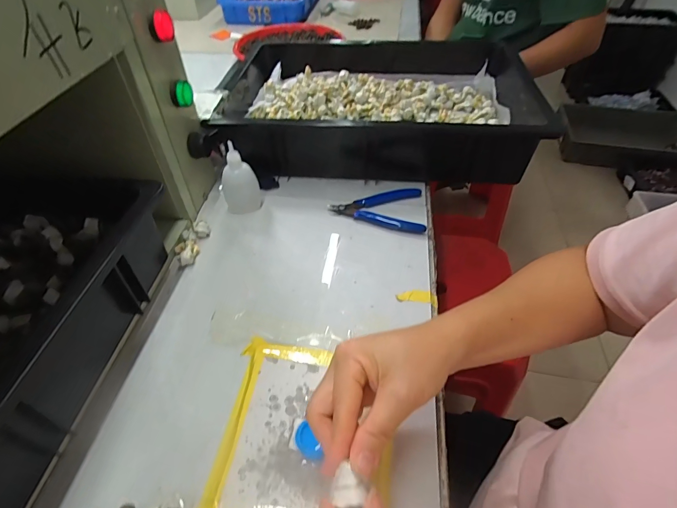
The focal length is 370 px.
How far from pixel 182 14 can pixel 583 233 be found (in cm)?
170.4

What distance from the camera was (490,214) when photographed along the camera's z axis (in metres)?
1.34

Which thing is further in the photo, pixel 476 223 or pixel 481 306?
pixel 476 223

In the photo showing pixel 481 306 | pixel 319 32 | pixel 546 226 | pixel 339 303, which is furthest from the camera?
pixel 546 226

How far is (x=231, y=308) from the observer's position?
0.38 meters

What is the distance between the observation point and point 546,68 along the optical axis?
3.074 ft

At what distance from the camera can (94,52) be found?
28.6 cm

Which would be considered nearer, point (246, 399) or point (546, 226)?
point (246, 399)

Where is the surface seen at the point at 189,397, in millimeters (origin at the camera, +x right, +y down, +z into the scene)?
(-129, 124, 312)

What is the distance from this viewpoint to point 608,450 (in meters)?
0.22

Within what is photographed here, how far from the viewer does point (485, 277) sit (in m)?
0.78

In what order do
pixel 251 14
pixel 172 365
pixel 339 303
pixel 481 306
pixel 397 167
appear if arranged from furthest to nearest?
pixel 251 14 > pixel 397 167 > pixel 339 303 > pixel 172 365 > pixel 481 306

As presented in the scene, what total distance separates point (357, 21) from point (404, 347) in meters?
1.07

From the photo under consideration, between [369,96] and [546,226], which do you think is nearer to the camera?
[369,96]

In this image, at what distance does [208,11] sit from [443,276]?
0.99m

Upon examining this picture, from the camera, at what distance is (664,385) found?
0.675ft

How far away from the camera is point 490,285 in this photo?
0.78 m

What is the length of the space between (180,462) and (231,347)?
0.10m

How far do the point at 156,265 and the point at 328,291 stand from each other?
19.5 centimetres

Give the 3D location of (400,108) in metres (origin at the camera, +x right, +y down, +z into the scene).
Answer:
(0.097, -0.227, 0.584)

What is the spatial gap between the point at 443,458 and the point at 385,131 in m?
0.37

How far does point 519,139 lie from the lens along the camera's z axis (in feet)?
1.51

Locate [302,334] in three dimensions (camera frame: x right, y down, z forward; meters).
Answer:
(-0.036, 0.079, 0.359)
